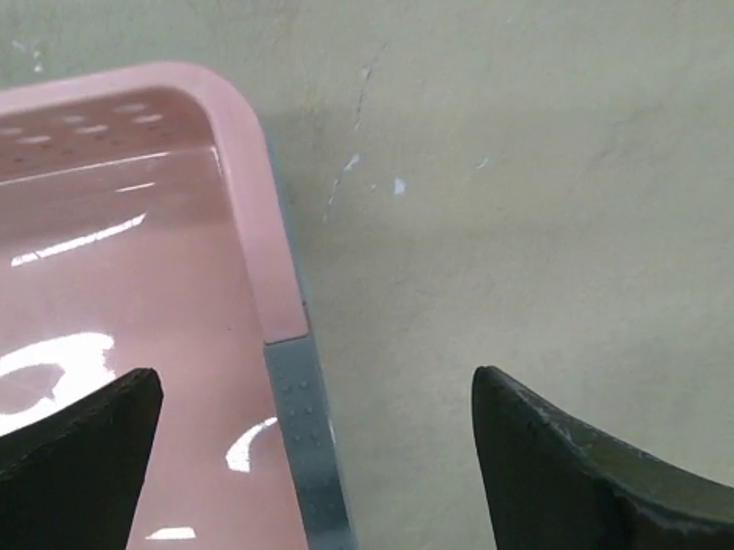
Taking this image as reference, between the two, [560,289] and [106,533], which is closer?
[106,533]

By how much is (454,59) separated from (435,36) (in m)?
0.012

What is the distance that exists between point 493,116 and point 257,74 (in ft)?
0.323

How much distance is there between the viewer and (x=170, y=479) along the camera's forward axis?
0.860 feet

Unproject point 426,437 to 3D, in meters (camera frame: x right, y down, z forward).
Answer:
(0.026, 0.073, 0.274)

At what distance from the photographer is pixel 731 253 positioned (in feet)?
0.912

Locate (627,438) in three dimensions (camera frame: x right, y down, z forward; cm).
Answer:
(12.2, 7.7, 28.6)

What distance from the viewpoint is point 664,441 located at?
28.9 centimetres

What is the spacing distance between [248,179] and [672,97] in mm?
212

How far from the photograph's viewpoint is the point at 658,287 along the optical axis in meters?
0.276

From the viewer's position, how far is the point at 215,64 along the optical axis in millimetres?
239

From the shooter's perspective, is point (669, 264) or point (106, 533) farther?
point (669, 264)

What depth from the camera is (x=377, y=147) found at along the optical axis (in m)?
0.252

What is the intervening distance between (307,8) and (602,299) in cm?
17.7

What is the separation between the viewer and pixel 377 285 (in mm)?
260

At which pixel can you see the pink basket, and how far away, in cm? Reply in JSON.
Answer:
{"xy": [28, 257], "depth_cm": 24.0}

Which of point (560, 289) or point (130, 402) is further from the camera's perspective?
point (560, 289)

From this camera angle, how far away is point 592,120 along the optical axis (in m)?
0.261
